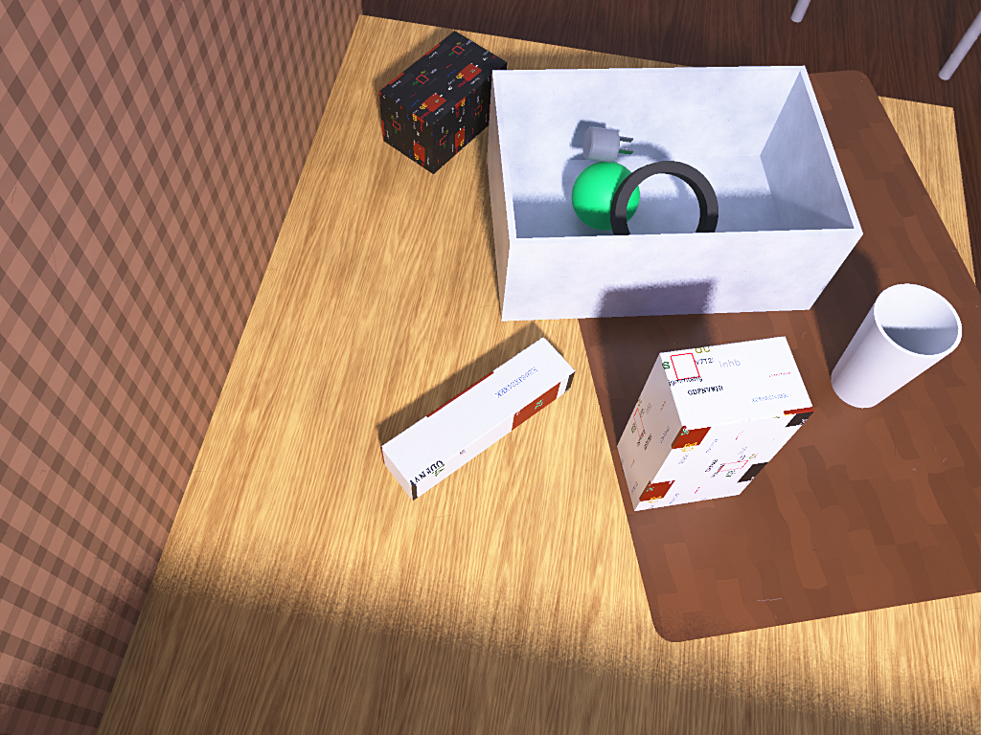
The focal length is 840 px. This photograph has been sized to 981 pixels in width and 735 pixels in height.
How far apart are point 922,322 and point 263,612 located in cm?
59.4

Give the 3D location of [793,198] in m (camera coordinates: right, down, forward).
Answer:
(0.298, -0.166, 0.824)

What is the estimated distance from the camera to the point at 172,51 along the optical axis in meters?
0.547

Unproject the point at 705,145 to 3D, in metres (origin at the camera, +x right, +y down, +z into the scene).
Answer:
(0.226, -0.233, 0.883)

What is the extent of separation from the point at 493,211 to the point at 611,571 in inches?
14.32

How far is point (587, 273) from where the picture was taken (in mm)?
731

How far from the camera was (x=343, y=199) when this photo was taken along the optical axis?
2.797 ft

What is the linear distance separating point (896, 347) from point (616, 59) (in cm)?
48.7

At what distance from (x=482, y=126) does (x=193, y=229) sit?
0.379m

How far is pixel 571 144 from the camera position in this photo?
0.866 meters

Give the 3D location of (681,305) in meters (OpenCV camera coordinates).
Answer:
(0.180, -0.058, 0.791)

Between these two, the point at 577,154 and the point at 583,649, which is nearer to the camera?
the point at 583,649

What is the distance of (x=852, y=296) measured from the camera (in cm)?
82.4

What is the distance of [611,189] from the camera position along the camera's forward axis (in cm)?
79.0

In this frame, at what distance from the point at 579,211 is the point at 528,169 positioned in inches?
3.81

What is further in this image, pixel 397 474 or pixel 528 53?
pixel 528 53

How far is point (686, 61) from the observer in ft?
6.617

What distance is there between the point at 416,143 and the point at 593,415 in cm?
33.5

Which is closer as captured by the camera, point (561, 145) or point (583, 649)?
point (583, 649)

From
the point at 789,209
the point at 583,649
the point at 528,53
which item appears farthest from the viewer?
the point at 528,53

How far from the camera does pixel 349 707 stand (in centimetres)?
62.6

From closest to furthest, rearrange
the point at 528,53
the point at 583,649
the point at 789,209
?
1. the point at 583,649
2. the point at 789,209
3. the point at 528,53

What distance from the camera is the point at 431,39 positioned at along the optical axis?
96.9 cm
